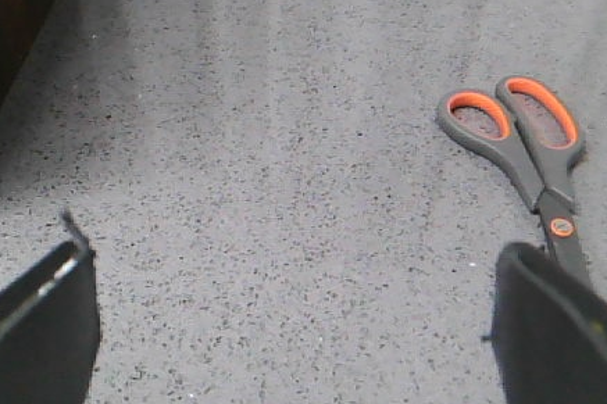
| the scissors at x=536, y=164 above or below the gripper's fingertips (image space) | Above |
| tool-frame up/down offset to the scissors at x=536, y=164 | Down by 9cm |
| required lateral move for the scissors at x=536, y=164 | Right |
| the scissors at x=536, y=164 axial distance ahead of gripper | 23cm |
